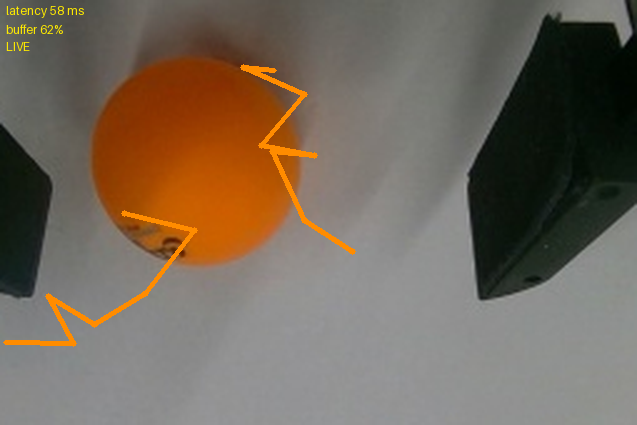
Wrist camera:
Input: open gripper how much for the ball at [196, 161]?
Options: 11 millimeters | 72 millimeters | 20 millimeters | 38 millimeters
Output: 38 millimeters
